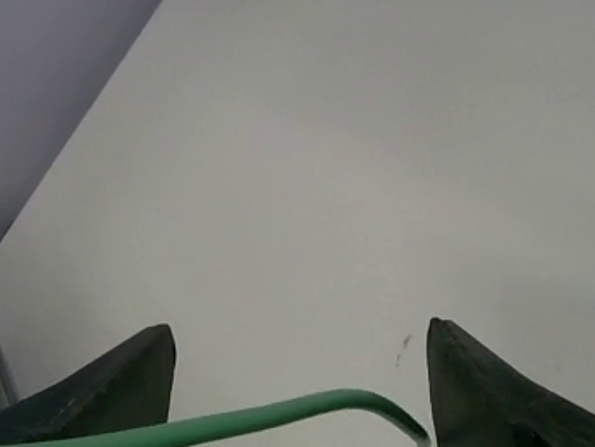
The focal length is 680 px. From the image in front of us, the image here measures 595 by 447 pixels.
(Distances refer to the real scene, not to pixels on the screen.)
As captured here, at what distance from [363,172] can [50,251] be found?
0.985ft

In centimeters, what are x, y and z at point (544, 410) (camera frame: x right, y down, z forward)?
(3.4, 2.6, 9.1)

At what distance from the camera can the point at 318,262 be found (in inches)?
12.77

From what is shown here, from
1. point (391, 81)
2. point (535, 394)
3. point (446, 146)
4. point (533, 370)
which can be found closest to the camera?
point (535, 394)

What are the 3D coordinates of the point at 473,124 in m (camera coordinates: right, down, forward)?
(0.077, -0.043, 0.298)

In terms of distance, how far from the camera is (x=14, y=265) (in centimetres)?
56.5

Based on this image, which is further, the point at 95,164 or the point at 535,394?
the point at 95,164

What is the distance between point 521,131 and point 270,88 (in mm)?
187

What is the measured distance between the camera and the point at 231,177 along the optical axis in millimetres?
407

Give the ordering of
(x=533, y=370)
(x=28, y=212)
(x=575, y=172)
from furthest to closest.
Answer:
(x=28, y=212) > (x=575, y=172) > (x=533, y=370)

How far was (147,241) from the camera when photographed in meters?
0.440

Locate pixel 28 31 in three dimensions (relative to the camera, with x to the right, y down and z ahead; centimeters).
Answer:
(-23.9, -17.0, 61.8)

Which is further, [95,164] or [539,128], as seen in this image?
[95,164]

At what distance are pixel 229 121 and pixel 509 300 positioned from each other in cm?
24.4

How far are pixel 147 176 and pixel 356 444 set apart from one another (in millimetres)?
279

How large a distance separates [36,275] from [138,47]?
21.3 cm

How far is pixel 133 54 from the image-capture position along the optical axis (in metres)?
0.596

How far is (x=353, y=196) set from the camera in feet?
1.076

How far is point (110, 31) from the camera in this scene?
0.654 m

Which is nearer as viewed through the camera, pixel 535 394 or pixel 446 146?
pixel 535 394

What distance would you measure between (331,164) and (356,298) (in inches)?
3.29

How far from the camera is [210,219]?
402mm

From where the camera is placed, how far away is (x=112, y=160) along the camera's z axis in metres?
0.528
